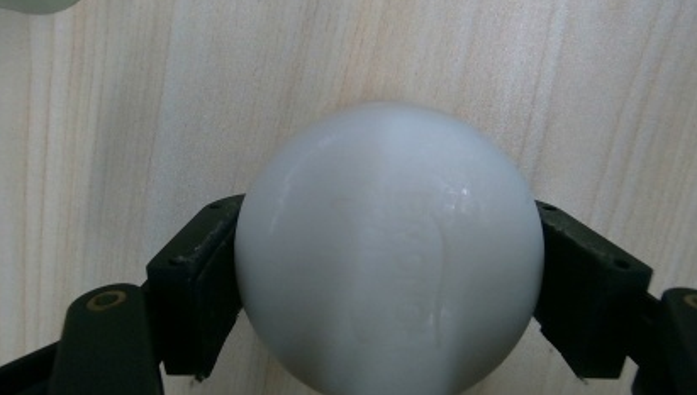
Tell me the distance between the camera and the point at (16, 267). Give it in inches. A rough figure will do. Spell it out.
Four inches.
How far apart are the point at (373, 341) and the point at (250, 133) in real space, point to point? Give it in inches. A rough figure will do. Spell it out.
Three inches.
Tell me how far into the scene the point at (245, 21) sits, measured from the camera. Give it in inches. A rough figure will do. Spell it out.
Four inches.
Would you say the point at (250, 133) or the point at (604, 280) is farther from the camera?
The point at (250, 133).
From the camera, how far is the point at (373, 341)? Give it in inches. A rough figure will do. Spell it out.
Three inches.
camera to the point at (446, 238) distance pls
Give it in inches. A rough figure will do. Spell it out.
Three inches.
